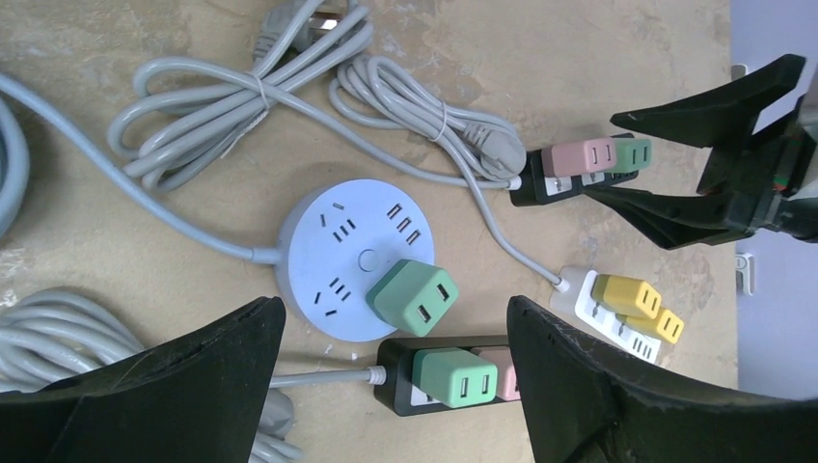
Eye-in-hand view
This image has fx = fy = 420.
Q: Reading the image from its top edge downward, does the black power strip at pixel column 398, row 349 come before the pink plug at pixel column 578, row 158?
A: no
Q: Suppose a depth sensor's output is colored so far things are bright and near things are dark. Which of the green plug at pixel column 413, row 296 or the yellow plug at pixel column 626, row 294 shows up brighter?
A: the yellow plug
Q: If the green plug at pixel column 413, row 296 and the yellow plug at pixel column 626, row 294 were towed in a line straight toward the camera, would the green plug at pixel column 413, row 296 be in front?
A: yes
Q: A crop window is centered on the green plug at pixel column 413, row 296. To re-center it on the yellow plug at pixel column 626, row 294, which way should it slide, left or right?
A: right
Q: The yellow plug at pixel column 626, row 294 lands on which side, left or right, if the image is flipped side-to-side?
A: left
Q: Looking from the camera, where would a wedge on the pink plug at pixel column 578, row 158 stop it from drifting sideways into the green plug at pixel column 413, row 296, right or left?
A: left
